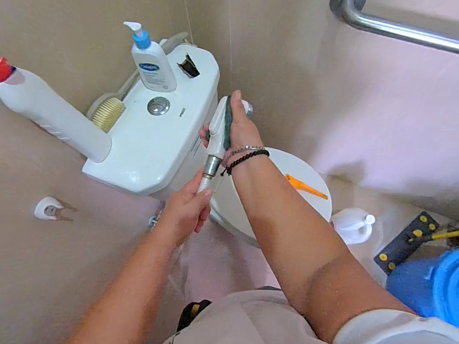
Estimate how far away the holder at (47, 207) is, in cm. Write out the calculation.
Edge pixels: (34, 208), (63, 208)
Real size ≈ 6.3 cm
Size in pixels = 63 − 34 = 29 px
Focal length ≈ 240 px
Distance = focal length × real size ÷ size in pixels = 240 × 6.3 ÷ 29 = 52.1 cm
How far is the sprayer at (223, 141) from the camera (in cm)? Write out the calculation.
Edge pixels: (247, 101), (204, 174)
Real size ≈ 13.4 cm
Size in pixels = √((247 − 204)² + (174 − 101)²) = 85 px
Distance = focal length × real size ÷ size in pixels = 240 × 13.4 ÷ 85 = 37.8 cm
